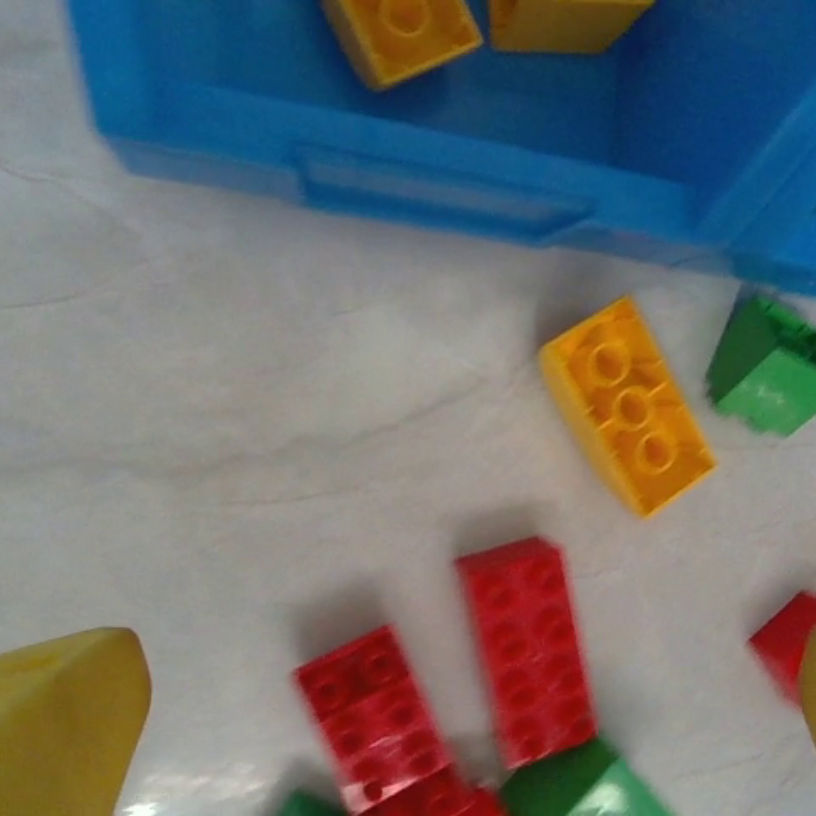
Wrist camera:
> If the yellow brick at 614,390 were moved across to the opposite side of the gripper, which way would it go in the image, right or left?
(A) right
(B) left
(B)
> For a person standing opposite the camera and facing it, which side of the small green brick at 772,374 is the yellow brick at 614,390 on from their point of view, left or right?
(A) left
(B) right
(B)
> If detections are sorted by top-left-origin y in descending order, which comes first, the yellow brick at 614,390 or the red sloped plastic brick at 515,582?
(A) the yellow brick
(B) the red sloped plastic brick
(B)
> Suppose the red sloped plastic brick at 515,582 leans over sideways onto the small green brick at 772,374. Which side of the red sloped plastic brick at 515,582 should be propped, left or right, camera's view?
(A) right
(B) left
(A)
